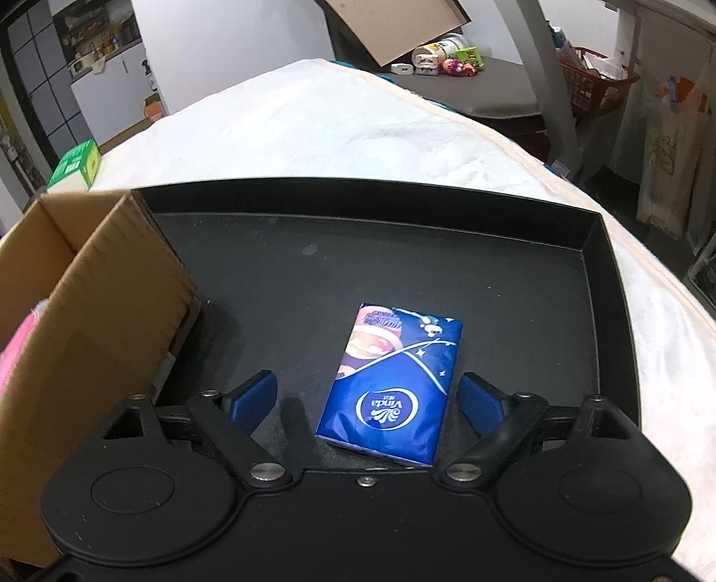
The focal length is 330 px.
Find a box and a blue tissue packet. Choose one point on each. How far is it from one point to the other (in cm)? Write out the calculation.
Box: pixel (120, 293), depth: about 11.6 cm
Blue tissue packet: pixel (386, 403), depth: about 12.1 cm
Gap across the image: about 12.1 cm
Depth gap = 12.1 - 11.6 = 0.5 cm
Distance = sqrt(gap across the image^2 + depth gap^2) = sqrt(12.1^2 + 0.5^2) = 12.1 cm
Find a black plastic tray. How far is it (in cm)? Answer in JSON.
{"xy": [284, 257], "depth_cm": 20.3}
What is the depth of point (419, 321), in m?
0.139
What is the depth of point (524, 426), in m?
0.077
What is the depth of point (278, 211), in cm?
22.6
